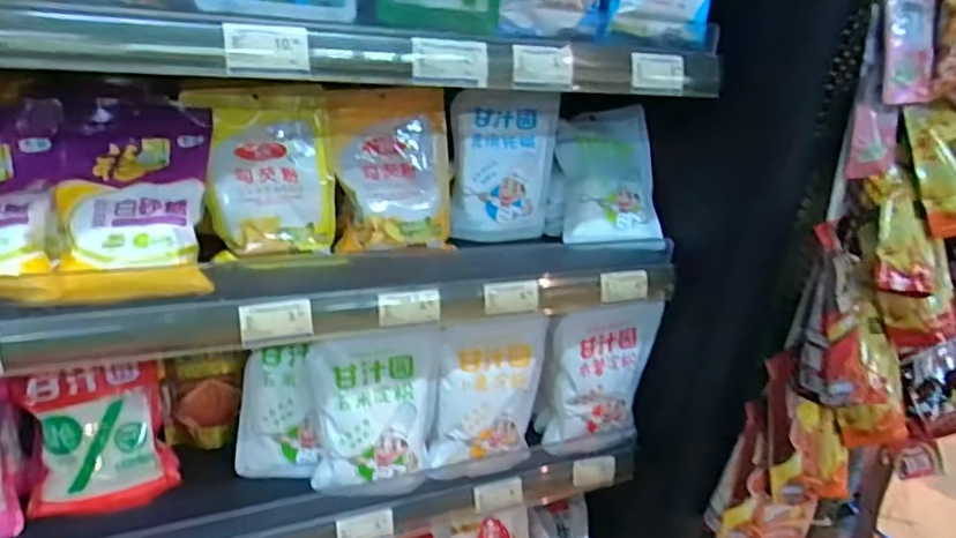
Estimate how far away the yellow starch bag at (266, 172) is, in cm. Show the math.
Endpoints: (257, 86), (257, 255)
Actual size ~ 18.3 cm
Size in pixels = 255 - 86 = 169 px
Focal length ~ 650 px
Distance from the camera = focal length * actual size / size in pixels = 650 * 18.3 / 169 = 70.4 cm
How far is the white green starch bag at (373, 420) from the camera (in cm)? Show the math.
Endpoints: (376, 332), (375, 495)
Actual size ~ 19.2 cm
Size in pixels = sqrt((376 - 375)**2 + (495 - 332)**2) = 163 px
Distance from the camera = focal length * actual size / size in pixels = 650 * 19.2 / 163 = 76.6 cm
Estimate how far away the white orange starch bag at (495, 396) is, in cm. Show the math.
Endpoints: (496, 317), (478, 475)
Actual size ~ 20.0 cm
Size in pixels = sqrt((496 - 478)**2 + (475 - 317)**2) = 159 px
Distance from the camera = focal length * actual size / size in pixels = 650 * 20.0 / 159 = 81.8 cm
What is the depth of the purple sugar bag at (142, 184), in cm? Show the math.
Endpoints: (136, 92), (136, 296)
Actual size ~ 20.5 cm
Size in pixels = 296 - 92 = 204 px
Distance from the camera = focal length * actual size / size in pixels = 650 * 20.5 / 204 = 65.3 cm
